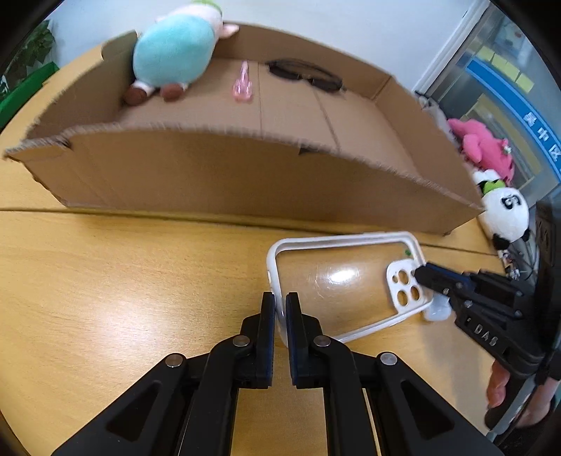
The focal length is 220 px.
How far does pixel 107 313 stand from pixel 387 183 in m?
0.19

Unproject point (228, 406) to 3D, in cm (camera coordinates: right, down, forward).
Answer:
(-1.3, 4.6, 4.5)

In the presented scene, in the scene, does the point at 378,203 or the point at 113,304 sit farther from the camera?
the point at 378,203

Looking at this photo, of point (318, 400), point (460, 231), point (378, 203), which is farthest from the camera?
point (460, 231)

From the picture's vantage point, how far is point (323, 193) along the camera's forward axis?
0.408 feet

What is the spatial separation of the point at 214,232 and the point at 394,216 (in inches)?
5.81

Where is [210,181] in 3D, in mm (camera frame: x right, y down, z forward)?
(-35, -31, 105)

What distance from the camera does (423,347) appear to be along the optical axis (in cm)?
15.4

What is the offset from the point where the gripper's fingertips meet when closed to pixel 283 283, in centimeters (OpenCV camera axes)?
(0.4, -0.6, 1.4)

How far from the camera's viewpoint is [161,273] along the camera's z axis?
0.12 m

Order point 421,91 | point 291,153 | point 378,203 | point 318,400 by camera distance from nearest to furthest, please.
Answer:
point 291,153, point 318,400, point 378,203, point 421,91

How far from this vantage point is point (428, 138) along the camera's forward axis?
10.05 inches

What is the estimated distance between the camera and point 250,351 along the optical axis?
0.239 feet

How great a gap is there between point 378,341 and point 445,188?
0.25 m

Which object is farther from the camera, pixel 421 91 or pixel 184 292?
pixel 421 91

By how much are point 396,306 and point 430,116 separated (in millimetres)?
314

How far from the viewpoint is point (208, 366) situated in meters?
0.06

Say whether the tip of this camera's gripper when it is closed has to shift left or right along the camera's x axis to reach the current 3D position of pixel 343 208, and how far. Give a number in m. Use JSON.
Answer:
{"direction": "right", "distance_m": 0.048}

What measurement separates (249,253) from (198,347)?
0.07 m

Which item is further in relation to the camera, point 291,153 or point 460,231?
point 460,231

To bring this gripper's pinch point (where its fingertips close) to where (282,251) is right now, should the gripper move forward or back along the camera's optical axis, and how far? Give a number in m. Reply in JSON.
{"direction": "forward", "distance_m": 0.024}

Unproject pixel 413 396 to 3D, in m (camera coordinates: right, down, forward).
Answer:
(0.043, 0.050, 0.045)

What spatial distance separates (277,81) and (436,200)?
0.940 ft

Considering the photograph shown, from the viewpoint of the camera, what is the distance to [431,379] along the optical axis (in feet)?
0.46

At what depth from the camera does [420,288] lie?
0.17 meters

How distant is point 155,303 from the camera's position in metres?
0.11

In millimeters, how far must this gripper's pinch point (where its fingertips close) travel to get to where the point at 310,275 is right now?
34
